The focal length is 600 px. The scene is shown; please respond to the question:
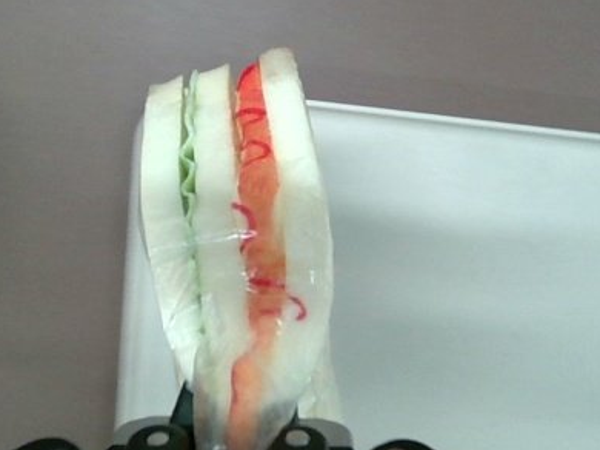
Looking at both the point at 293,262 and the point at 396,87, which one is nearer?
the point at 293,262

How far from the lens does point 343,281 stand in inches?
13.85

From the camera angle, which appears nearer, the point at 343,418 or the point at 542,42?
the point at 542,42

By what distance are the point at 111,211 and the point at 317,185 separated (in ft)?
0.738

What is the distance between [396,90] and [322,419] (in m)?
0.239

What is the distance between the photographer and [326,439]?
121mm

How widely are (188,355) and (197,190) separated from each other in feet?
0.132

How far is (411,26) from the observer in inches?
12.87

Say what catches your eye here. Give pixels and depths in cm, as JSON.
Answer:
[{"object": "sandwich", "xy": [240, 285], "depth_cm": 13.7}]

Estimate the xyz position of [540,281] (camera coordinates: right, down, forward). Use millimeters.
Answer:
(142, 33, 355)

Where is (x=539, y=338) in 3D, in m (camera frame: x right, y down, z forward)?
(0.143, 0.068, 0.362)

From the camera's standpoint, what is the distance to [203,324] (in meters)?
0.135

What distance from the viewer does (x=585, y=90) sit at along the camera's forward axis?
0.335 m

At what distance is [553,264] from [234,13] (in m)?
0.233

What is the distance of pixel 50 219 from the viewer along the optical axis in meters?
0.342

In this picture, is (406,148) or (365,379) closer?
(406,148)

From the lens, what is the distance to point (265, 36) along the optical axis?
326 millimetres

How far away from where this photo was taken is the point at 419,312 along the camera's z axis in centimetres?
35.7
